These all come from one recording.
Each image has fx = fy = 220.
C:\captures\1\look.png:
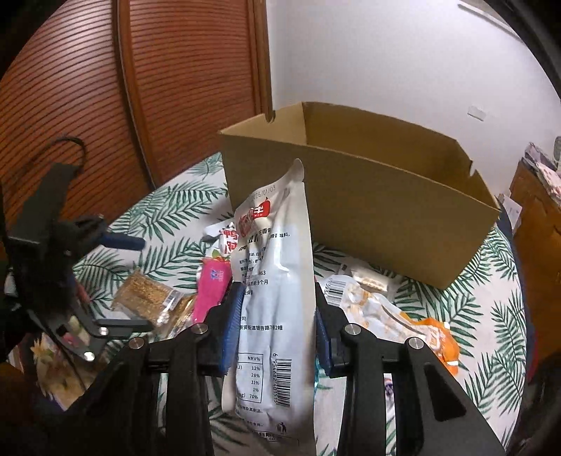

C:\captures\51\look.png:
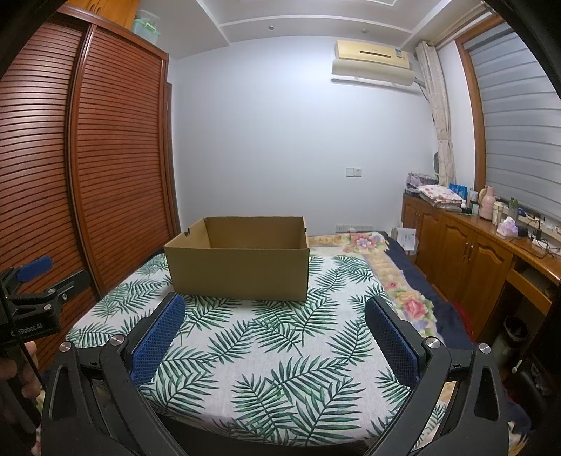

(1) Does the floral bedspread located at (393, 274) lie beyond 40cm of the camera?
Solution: Yes
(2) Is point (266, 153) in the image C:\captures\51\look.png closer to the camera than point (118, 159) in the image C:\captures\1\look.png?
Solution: No
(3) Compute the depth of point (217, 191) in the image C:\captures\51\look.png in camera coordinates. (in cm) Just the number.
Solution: 230.2
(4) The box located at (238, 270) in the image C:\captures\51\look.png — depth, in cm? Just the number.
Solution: 42.5
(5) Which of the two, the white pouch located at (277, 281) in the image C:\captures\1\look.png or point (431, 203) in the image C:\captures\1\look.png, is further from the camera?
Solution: point (431, 203) in the image C:\captures\1\look.png
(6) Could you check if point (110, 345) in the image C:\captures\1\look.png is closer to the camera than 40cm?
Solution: Yes
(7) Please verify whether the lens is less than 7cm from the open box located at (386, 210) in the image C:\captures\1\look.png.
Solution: No
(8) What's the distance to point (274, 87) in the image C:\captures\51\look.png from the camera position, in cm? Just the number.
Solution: 187.1
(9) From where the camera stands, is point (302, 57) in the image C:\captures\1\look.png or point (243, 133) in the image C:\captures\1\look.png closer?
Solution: point (243, 133) in the image C:\captures\1\look.png
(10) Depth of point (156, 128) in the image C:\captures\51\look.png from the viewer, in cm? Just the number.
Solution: 111.1
